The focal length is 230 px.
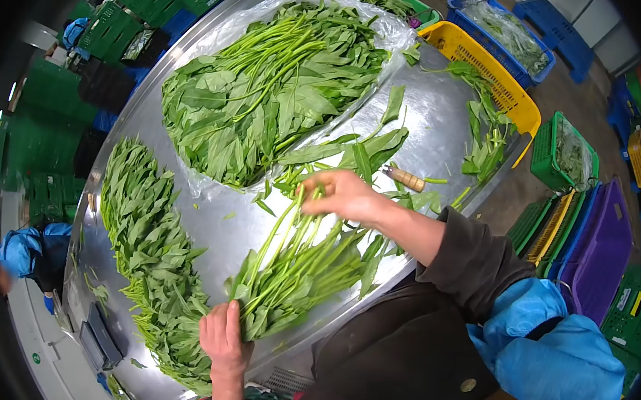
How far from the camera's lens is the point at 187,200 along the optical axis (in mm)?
584

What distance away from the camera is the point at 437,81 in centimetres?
48.8

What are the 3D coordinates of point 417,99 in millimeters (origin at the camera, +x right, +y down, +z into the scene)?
(234, -247, 496)

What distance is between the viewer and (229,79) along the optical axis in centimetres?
42.7

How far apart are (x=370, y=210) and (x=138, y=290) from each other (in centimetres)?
79.0

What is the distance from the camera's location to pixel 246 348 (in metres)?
0.291

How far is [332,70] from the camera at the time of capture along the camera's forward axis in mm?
492

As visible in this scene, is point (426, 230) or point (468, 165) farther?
point (468, 165)

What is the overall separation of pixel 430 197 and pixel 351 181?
0.258 m

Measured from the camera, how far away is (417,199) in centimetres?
47.5

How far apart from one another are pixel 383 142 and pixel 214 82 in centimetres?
39.7

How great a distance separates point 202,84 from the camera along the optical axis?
415 mm

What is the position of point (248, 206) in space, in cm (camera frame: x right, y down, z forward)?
(-17.0, 1.6, 53.7)

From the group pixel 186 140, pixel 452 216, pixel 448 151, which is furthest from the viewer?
pixel 448 151

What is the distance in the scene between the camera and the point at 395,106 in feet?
1.584

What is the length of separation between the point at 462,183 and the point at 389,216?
31.1cm

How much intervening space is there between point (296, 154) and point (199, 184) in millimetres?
254

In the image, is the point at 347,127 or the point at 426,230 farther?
the point at 347,127

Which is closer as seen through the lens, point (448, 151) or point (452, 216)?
point (452, 216)

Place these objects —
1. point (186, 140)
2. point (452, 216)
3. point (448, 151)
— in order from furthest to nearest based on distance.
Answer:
1. point (448, 151)
2. point (186, 140)
3. point (452, 216)

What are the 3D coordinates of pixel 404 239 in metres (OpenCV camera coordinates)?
(0.109, 0.051, 0.289)

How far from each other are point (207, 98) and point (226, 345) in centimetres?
46.1

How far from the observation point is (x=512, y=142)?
44.4cm
